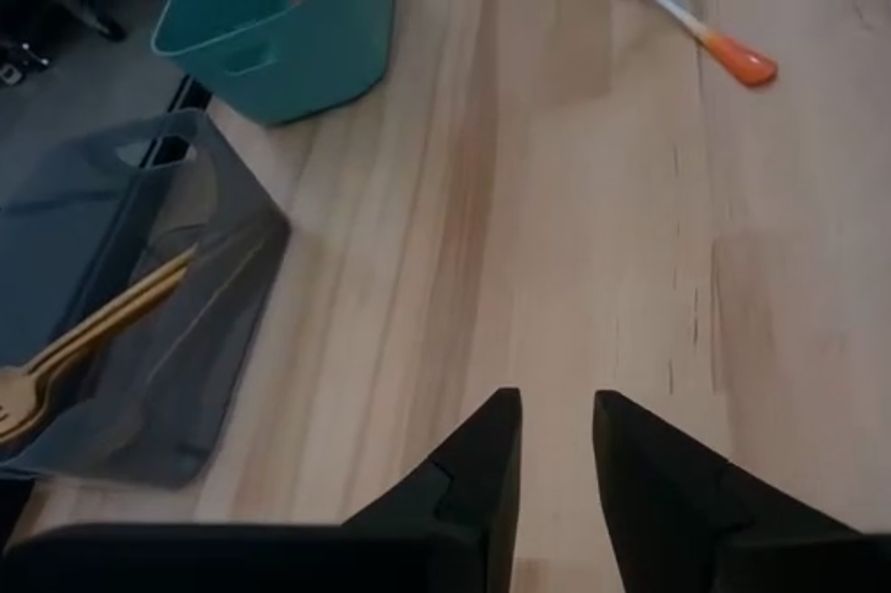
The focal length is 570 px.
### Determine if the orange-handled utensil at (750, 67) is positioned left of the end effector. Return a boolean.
false

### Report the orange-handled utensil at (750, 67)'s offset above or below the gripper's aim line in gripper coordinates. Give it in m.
up by 0.079

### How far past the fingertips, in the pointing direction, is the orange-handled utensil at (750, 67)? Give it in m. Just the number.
0.219

